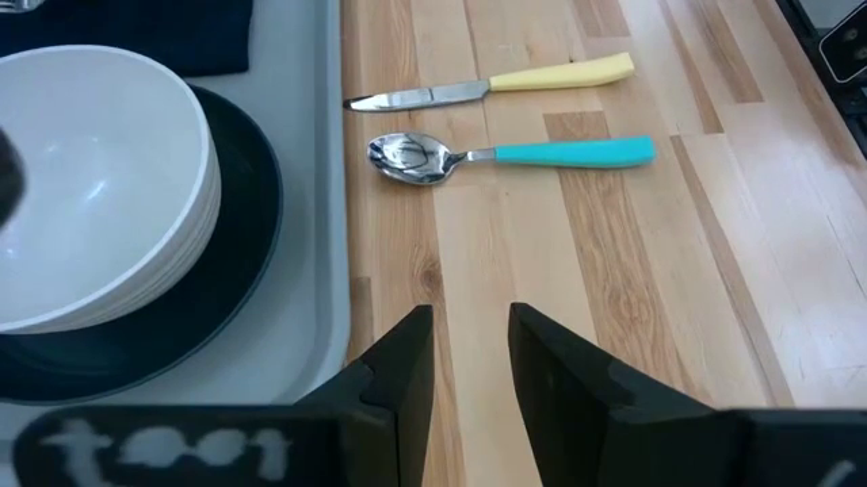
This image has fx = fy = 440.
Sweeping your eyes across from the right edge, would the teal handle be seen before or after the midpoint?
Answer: Before.
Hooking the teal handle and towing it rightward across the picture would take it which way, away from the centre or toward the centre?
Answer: Away from the centre.
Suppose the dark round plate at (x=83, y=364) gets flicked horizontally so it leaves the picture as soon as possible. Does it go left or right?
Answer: Left.
